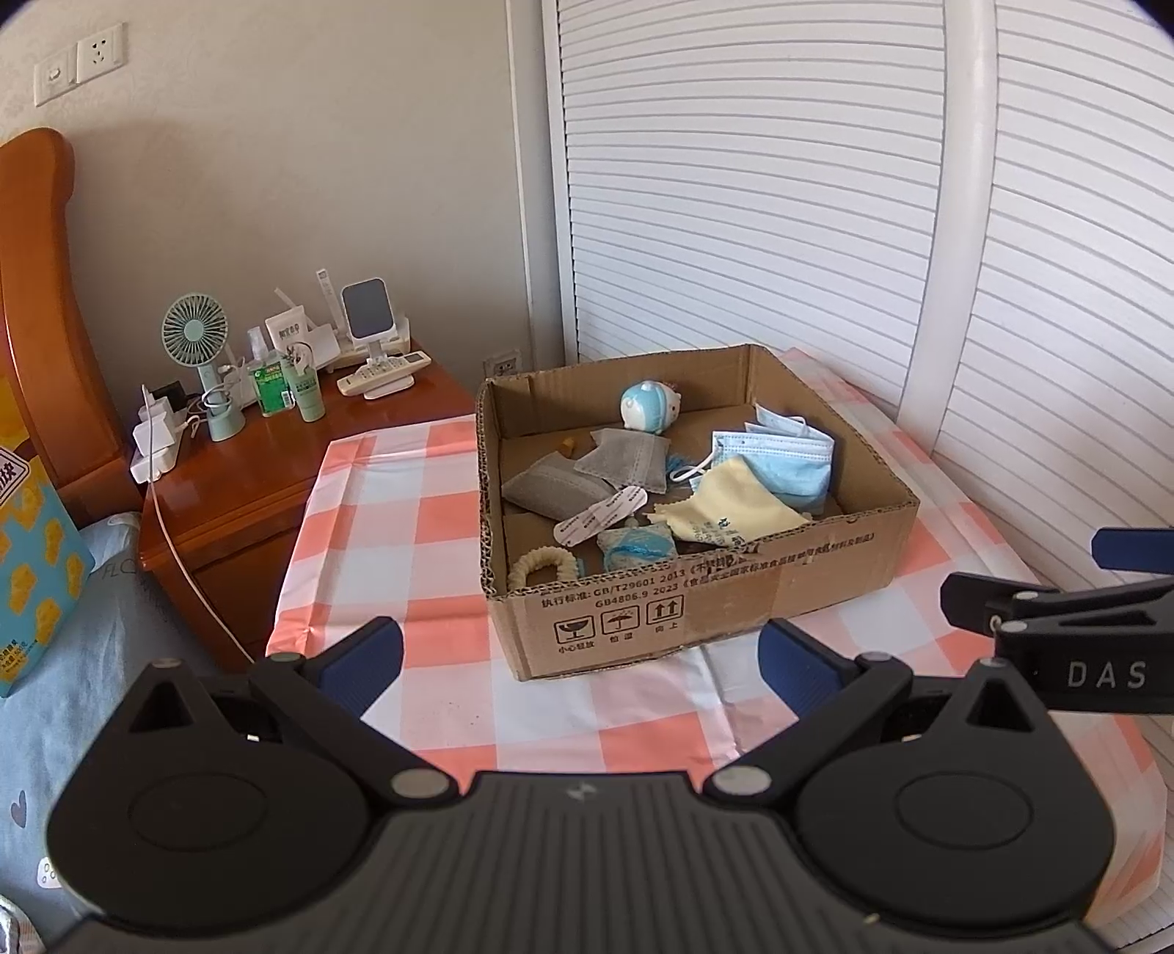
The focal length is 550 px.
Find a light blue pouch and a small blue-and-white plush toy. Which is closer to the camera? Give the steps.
Light blue pouch: pixel (637, 547), depth ≈ 32.8 cm
Small blue-and-white plush toy: pixel (650, 406), depth ≈ 44.3 cm
Compare the depths: 32.8 < 44.3
Closer to the camera: light blue pouch
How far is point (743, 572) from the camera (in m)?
0.277
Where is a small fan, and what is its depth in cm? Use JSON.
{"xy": [197, 338], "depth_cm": 59.4}
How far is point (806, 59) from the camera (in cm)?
42.0
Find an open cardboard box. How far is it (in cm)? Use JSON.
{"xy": [734, 595], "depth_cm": 28.7}
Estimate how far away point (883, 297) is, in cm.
49.8
